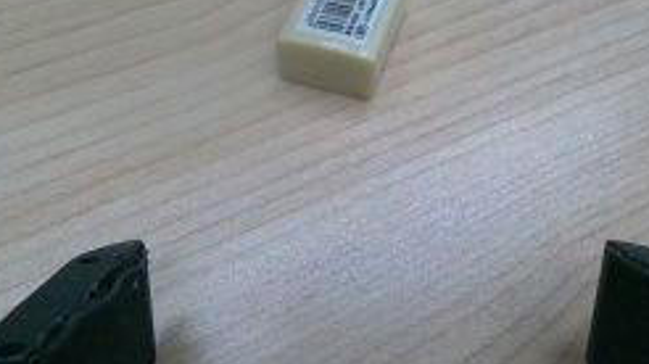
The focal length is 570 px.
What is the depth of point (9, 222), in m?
0.117
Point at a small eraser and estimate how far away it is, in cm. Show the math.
Position in the image: (336, 38)
Opposite edges: (297, 7), (392, 41)
Size in pixels = √((392 − 297)² + (41 − 7)²) = 101 px
Physical size ≈ 2.2 cm
Depth = focal length × physical size / size in pixels = 570 × 2.2 / 101 = 12.4 cm
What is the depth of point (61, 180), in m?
0.122
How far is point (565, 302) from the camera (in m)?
0.109
